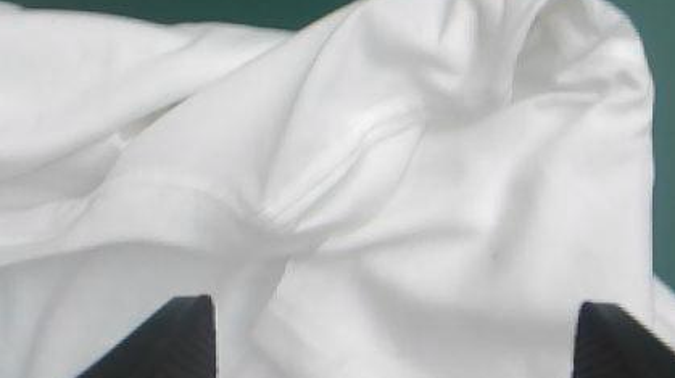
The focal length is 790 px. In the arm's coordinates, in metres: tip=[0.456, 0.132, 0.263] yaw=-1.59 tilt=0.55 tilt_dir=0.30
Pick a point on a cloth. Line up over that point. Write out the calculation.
Cloth: pixel (398, 187)
Spot straight below the gripper: (472, 310)
Offset right in the picture ≈ -0.028 m
Offset up in the picture ≈ 0.043 m
Picture right, in the arm's axes = (cos(yaw), sin(yaw)) = (cos(-1.59), sin(-1.59)) = (-0.019, -1.000)
Picture up, in the arm's axes = (-sin(yaw), cos(yaw)) = (1.000, -0.019)
Move = offset right × picture right + offset up × picture up = -0.028 × (-0.019, -1.000) + 0.043 × (1.000, -0.019) = (0.044, 0.027) m
Goal = tip + move = (0.456, 0.132) + (0.044, 0.027) = (0.500, 0.159) m
Length of the move = √(0.044² + 0.027²) = 0.052 m
Lined up before the move (within 0.02 m)? 0.052 ≥ 0.02, so no
